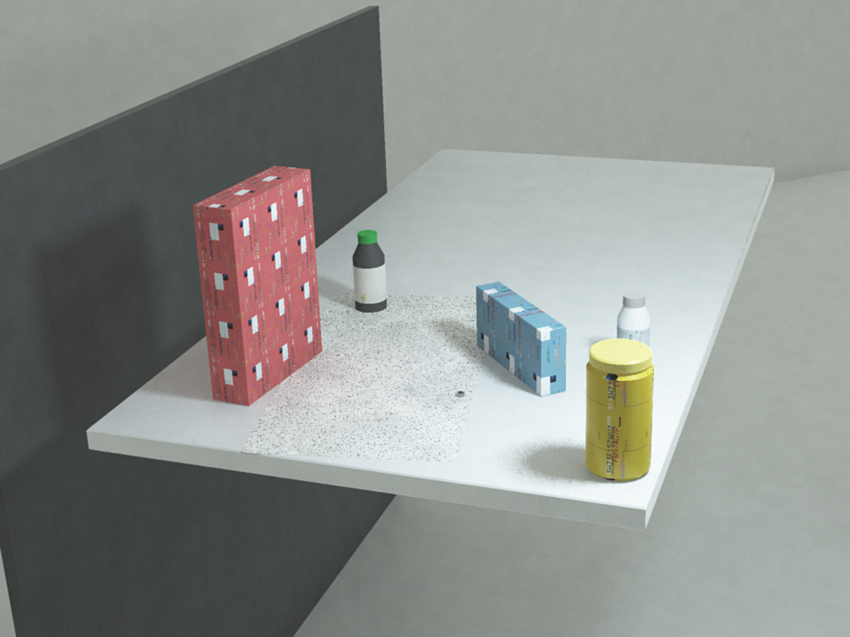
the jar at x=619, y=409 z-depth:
1.5 meters
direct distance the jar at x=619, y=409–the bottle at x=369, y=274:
0.6 meters
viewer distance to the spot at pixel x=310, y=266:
1.8 meters
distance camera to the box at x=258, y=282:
1.7 meters
